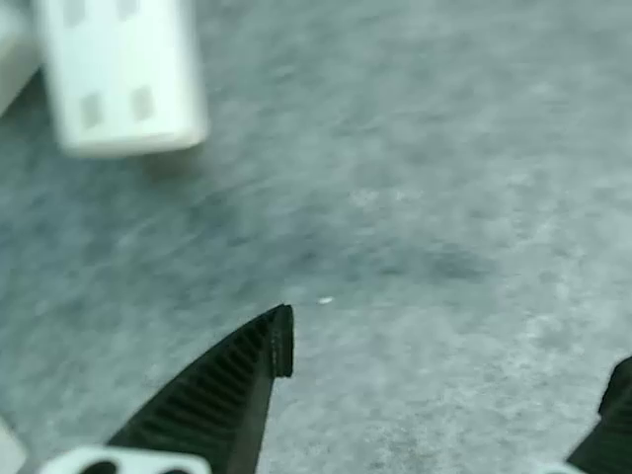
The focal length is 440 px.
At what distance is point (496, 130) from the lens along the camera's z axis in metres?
0.125

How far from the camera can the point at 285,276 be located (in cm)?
13.7

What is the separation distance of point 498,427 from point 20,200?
16.8 centimetres

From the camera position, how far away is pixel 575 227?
0.441 ft

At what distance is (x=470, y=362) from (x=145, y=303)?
106 mm

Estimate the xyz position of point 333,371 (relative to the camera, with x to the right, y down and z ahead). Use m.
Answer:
(0.002, 0.044, 0.147)

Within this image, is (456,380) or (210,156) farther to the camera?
(456,380)

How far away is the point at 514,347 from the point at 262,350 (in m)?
0.086

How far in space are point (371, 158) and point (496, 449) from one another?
111mm

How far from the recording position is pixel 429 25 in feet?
0.384

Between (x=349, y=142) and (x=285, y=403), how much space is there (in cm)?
8.9

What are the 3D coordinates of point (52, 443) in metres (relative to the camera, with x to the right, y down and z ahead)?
(-0.095, 0.071, 0.154)

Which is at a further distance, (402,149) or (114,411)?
(114,411)

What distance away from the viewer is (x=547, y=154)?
0.419 feet

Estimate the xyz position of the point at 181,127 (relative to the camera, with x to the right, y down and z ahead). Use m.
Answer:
(-0.034, -0.026, 0.104)

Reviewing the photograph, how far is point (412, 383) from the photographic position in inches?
5.83

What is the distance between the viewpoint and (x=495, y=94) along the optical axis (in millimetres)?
123

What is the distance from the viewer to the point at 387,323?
5.60 inches

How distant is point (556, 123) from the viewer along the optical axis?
4.93 inches

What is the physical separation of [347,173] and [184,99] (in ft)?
0.157
